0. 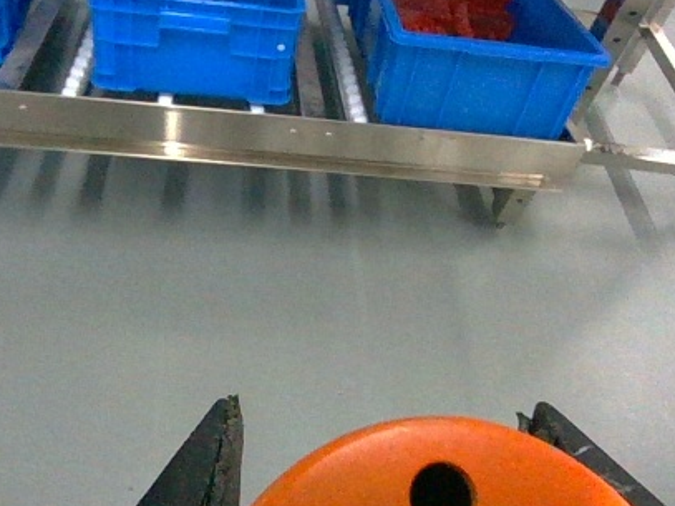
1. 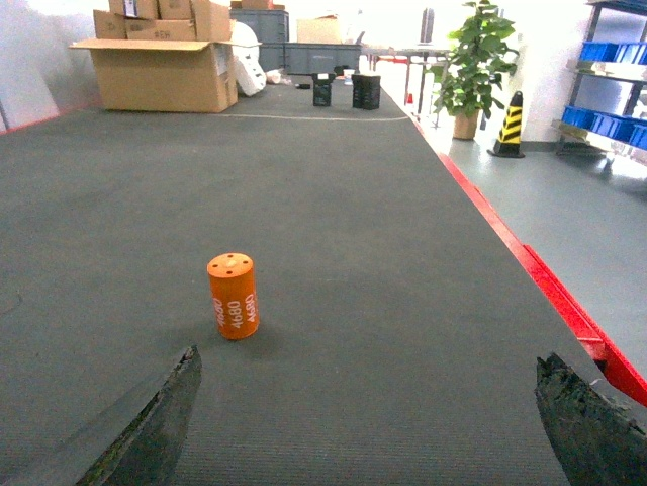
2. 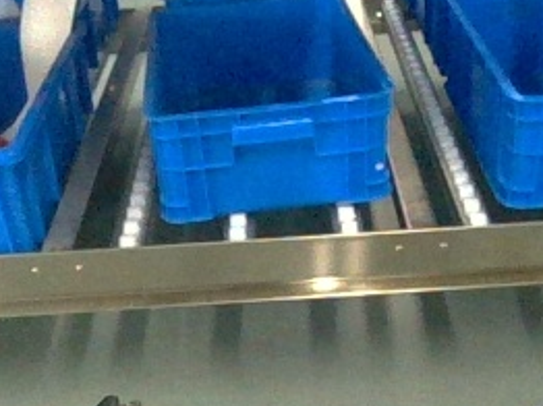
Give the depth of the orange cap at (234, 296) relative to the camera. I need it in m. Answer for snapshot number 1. about 0.392 m
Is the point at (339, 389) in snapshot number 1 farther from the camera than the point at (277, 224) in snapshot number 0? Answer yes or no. no
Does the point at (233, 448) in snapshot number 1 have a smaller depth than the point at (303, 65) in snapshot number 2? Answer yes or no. yes
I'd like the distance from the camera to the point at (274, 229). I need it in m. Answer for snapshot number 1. about 0.659 m
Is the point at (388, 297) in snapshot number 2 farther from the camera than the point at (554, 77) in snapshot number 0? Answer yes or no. yes
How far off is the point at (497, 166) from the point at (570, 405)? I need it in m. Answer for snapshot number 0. about 0.457 m
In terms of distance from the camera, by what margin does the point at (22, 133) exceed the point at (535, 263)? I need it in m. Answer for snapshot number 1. about 0.640 m
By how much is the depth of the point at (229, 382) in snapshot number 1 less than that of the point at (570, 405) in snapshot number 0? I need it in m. 0.863 m
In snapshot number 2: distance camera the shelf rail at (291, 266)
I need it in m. about 1.090 m
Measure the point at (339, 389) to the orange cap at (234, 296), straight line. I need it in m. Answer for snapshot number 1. about 0.132 m
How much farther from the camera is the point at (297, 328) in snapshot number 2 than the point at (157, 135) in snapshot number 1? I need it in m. 0.245 m
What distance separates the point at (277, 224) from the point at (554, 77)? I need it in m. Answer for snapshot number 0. about 0.612 m
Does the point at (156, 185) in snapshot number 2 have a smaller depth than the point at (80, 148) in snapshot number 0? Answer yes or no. no
